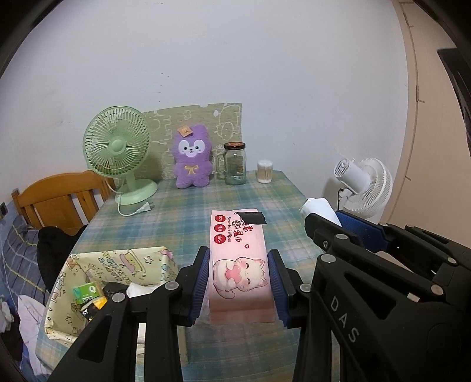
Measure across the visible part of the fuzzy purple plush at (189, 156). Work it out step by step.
True span ~ 12.5 cm
Edge pixels: (174, 157), (210, 155)
Apparent span = sqrt((210 - 174)**2 + (157 - 155)**2) = 36 px
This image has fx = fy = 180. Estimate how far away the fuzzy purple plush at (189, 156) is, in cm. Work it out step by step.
Distance = focal length * true span / apparent span = 180 * 12.5 / 36 = 62.5 cm
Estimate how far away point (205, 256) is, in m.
0.111
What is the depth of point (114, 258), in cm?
22.6
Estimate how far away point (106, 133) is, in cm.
37.4
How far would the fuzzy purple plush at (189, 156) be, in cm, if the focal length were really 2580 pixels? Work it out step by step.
Distance = focal length * true span / apparent span = 2580 * 12.5 / 36 = 895.8 cm
